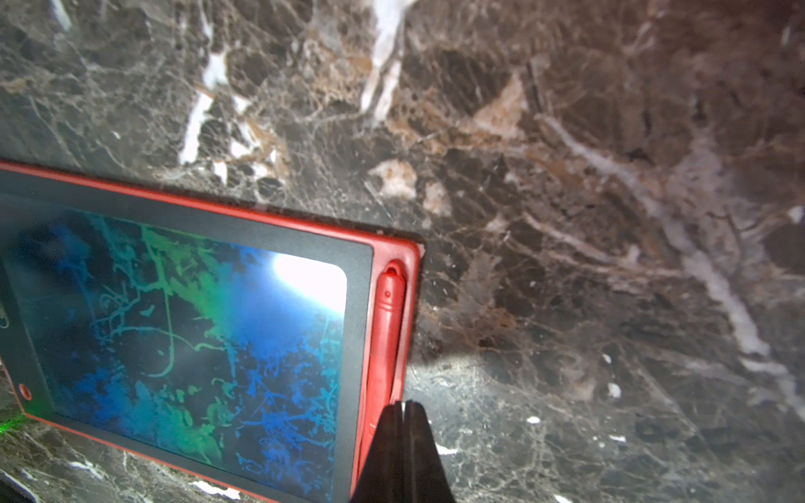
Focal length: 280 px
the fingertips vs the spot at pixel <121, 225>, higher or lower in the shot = Lower.
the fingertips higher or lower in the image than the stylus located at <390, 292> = Lower.
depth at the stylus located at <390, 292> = 9.6 cm.
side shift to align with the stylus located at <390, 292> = Left 0.4 cm.
